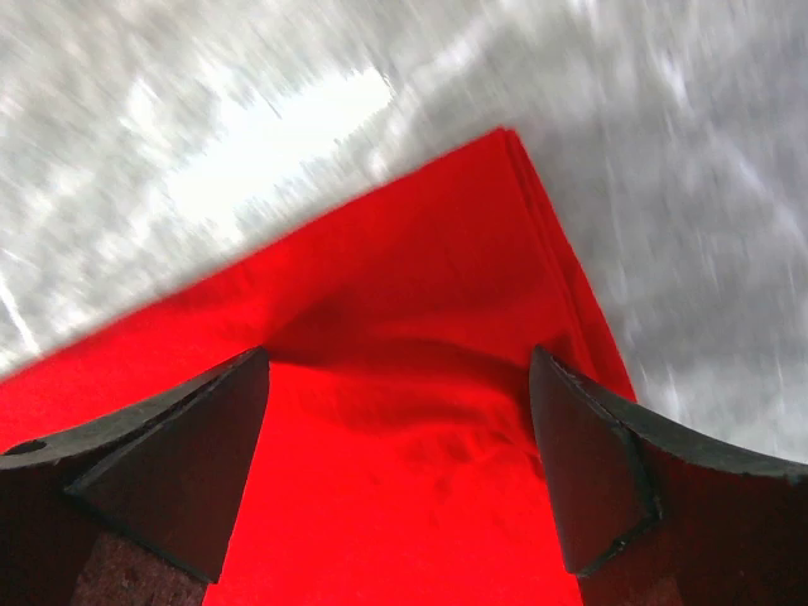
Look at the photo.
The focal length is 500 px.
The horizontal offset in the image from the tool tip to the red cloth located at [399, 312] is 0.001 m right.
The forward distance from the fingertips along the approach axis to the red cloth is 0.011 m.
